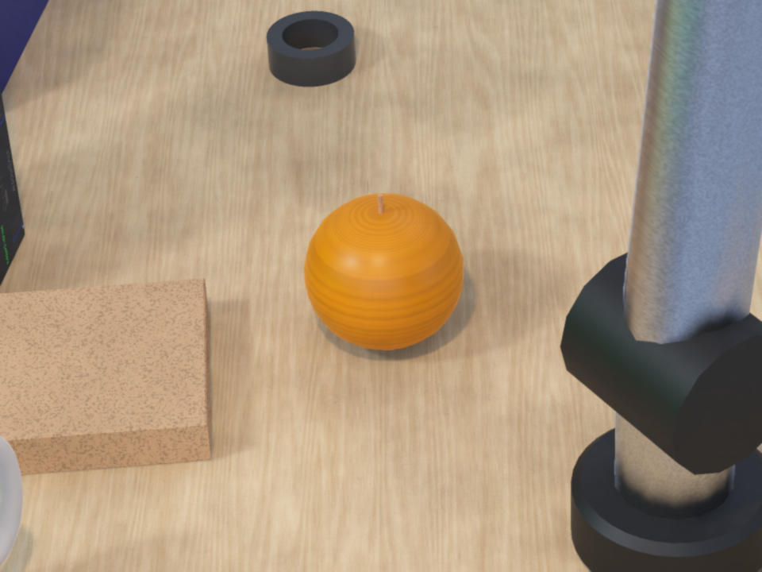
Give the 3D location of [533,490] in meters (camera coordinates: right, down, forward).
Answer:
(0.069, 0.092, 1.103)

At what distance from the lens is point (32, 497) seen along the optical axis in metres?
1.114

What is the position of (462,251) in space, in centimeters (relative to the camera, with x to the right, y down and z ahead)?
(4.1, -1.8, 124.3)

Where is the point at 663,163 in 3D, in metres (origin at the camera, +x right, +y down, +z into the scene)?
(0.108, -0.047, 0.937)

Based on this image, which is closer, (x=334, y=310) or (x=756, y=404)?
(x=756, y=404)

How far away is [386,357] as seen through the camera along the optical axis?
46.48 inches

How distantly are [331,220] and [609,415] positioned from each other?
161 millimetres

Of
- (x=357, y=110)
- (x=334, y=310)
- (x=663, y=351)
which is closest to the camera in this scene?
(x=663, y=351)

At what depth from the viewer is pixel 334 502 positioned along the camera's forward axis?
1.102m

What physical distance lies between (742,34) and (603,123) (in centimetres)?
43.2

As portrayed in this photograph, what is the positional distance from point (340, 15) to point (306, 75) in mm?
76

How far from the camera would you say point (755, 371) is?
3.229 ft

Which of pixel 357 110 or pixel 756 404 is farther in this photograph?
pixel 357 110

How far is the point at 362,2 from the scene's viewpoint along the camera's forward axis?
1.435 meters

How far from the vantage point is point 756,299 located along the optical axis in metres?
1.203

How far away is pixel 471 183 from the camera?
4.229 ft

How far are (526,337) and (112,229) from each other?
233 millimetres

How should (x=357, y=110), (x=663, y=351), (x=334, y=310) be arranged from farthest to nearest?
(x=357, y=110) > (x=334, y=310) > (x=663, y=351)

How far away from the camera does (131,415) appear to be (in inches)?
44.10

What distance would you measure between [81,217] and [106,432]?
0.200m

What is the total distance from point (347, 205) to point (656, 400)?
0.243 metres

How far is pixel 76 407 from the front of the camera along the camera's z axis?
3.694ft
